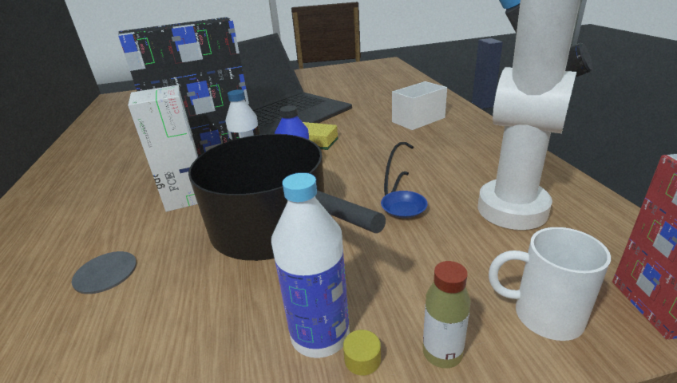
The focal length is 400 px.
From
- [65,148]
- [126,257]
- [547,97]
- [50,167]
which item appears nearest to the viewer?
[547,97]

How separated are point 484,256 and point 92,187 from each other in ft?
2.483

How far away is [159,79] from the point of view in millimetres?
741

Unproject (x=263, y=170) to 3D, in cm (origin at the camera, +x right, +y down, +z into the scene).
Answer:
(-13.6, -3.8, 72.3)

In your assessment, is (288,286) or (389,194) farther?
(389,194)

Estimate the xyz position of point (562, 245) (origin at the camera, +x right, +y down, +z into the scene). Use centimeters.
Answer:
(25.4, 6.1, 45.4)

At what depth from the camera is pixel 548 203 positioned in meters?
0.598

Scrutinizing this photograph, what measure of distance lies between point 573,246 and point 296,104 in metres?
0.831

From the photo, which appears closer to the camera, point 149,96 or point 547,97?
point 547,97

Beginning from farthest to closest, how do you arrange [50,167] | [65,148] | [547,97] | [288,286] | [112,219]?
1. [65,148]
2. [50,167]
3. [112,219]
4. [547,97]
5. [288,286]

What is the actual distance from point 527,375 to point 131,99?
2.157ft

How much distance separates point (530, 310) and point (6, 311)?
659mm

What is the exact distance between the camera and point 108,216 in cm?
71.5

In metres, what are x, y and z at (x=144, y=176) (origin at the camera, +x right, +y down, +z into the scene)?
(-0.405, -0.031, 0.838)

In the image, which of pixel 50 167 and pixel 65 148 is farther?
pixel 65 148

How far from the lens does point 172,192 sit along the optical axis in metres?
0.701

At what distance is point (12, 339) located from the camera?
1.608 ft

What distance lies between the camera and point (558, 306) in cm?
41.4

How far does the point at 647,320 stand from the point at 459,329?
23.9 centimetres

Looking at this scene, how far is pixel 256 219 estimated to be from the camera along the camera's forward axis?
0.544 metres

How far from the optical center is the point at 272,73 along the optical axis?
3.817ft

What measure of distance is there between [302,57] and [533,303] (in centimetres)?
245.2

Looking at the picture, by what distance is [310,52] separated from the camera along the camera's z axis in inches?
102.94
